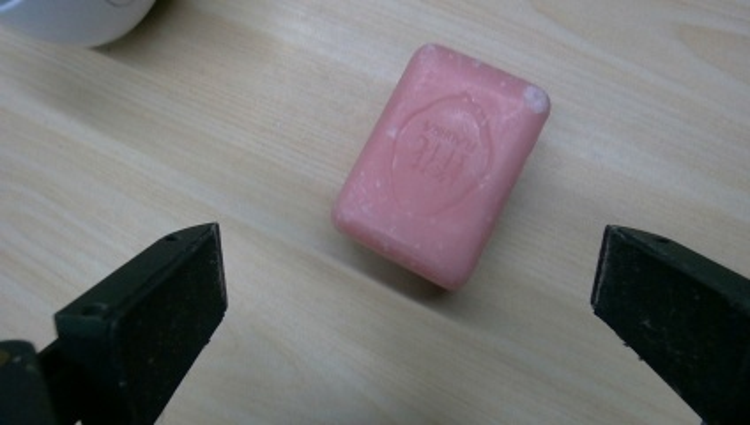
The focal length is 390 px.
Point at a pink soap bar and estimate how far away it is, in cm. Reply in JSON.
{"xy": [439, 163], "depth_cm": 12.7}
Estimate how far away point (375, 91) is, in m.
0.163
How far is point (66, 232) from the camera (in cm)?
17.3
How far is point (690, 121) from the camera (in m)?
0.146
